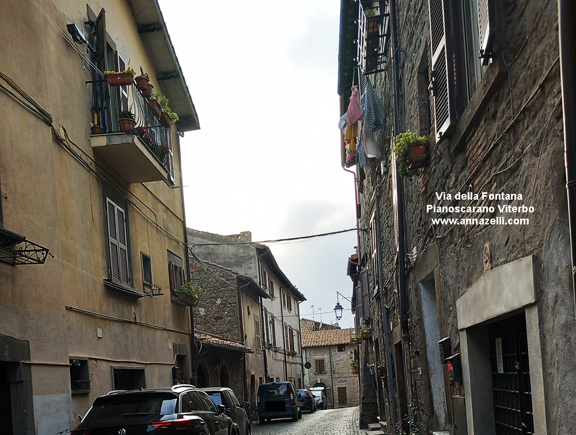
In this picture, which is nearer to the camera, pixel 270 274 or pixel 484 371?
pixel 484 371

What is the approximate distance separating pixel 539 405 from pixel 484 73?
262 cm

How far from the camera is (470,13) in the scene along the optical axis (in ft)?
19.0

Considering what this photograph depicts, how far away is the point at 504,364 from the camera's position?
5.64m

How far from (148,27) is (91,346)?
27.1 ft

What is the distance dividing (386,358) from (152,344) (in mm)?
5054

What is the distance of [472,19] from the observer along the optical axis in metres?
5.78

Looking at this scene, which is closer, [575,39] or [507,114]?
[575,39]

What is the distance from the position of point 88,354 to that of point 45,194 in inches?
107

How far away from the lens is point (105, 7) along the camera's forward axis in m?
12.5

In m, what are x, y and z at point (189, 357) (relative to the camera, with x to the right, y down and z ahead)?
(-2.50, 3.55, 16.22)

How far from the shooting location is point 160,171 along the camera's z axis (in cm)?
1252

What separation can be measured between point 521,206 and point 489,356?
217 centimetres

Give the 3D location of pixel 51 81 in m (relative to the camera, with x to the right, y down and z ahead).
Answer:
(-3.42, -1.97, 9.27)

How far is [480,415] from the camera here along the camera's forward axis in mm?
5988

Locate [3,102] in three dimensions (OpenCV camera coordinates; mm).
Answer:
(-3260, -1318, 7348)

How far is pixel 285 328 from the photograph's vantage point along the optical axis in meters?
41.2

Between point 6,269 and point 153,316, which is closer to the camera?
point 6,269

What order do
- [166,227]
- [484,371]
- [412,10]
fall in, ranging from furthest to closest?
[166,227] > [412,10] > [484,371]

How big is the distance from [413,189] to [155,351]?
6.91 m

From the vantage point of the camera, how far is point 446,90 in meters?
6.22

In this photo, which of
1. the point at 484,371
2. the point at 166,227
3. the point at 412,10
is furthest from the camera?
the point at 166,227

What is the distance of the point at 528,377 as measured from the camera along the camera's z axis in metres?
5.07
